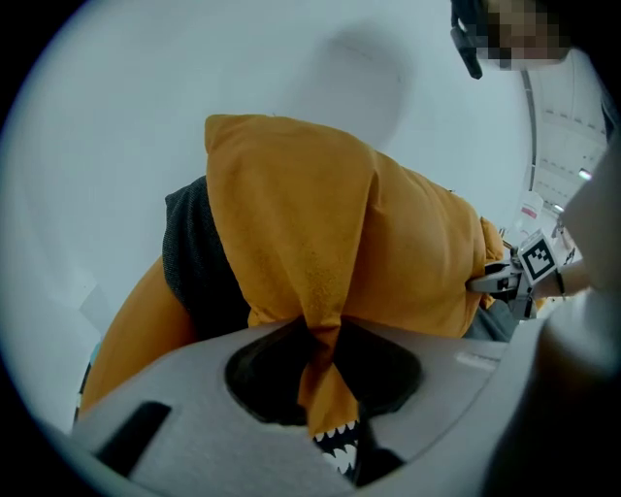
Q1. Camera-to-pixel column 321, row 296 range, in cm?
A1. Approximately 8.9 cm.

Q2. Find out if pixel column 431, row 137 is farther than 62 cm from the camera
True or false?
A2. False.

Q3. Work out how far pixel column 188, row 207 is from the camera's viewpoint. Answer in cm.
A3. Approximately 15.0 cm.

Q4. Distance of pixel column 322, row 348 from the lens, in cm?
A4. Approximately 9.2 cm.

